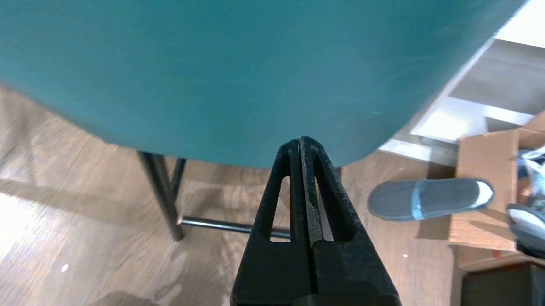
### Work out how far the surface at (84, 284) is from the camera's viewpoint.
Around 816 mm

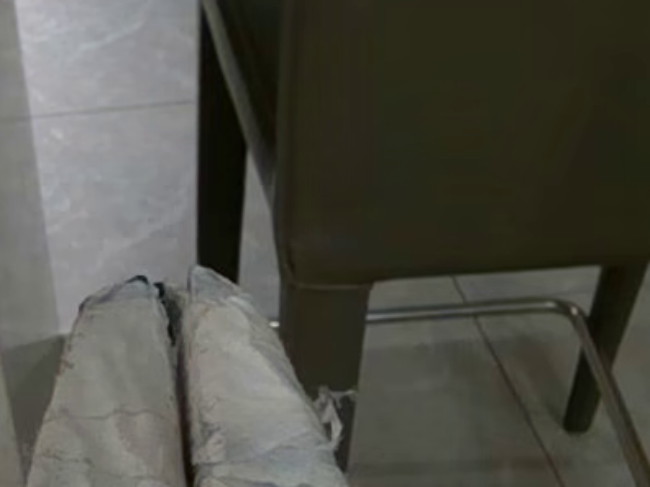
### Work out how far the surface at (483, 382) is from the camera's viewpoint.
Around 1307 mm

